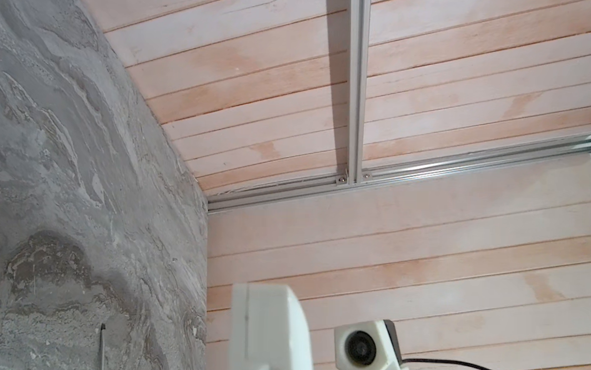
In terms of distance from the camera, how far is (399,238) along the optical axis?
0.886 metres

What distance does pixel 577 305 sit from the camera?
78.2cm

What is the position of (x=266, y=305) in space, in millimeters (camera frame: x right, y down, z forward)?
(-7, 25, 81)

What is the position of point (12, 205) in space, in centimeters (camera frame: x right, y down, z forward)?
(-25.3, 1.8, 32.0)

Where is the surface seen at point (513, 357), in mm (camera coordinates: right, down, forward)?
(435, 324, 750)

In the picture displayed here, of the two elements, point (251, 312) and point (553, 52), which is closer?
point (251, 312)

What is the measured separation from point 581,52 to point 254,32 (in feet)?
1.976

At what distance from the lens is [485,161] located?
0.930 m

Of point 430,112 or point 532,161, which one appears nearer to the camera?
point 430,112

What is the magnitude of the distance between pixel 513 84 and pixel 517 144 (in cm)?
20.5

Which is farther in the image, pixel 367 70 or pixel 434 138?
pixel 434 138

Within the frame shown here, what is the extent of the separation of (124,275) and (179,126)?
1.147 ft

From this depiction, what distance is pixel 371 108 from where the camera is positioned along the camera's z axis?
30.85 inches

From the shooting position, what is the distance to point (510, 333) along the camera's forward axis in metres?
0.770

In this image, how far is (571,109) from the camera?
0.860 metres

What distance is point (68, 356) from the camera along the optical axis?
1.158 ft

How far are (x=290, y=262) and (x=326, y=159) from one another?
0.247 meters

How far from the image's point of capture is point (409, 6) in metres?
0.621

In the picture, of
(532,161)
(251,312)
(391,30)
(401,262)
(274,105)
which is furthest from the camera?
(532,161)

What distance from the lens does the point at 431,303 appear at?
814mm

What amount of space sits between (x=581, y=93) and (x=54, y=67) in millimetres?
955

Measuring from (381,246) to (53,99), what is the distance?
0.705 metres

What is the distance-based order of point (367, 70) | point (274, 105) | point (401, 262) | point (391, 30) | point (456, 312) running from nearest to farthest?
point (391, 30)
point (367, 70)
point (274, 105)
point (456, 312)
point (401, 262)
